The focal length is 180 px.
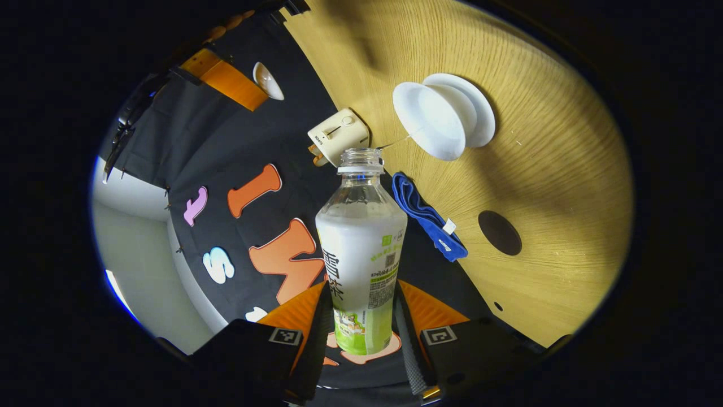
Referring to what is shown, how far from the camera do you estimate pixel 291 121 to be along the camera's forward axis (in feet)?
1.92

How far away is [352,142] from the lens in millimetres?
453

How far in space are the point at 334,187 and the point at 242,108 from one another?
555mm

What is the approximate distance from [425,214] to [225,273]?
886 millimetres

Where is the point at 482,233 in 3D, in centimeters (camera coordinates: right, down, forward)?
(21.7, 5.4, 26.8)

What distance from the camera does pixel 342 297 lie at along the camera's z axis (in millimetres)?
96

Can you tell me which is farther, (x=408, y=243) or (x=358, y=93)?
(x=408, y=243)

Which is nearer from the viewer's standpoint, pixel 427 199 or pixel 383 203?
pixel 383 203

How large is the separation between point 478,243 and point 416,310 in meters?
0.31

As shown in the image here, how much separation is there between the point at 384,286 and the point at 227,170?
2.657ft

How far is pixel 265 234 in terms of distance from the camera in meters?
0.62

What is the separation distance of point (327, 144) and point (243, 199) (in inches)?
19.01

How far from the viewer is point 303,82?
1.739 feet

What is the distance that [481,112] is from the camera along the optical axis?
0.09 metres

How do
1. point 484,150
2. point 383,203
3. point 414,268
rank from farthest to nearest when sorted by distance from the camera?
point 414,268 > point 484,150 > point 383,203

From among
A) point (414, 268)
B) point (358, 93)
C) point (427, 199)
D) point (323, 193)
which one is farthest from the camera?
point (323, 193)

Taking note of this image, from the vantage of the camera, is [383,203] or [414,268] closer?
[383,203]

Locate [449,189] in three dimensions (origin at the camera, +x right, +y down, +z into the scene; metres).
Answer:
(0.156, -0.036, 0.291)

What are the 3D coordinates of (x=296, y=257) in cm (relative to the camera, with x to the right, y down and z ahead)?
(-22.2, 19.7, 57.5)

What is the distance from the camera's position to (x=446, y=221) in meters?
0.41

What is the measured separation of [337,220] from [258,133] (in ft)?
2.32

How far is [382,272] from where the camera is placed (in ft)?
0.29

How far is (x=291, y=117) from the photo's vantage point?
57.9cm
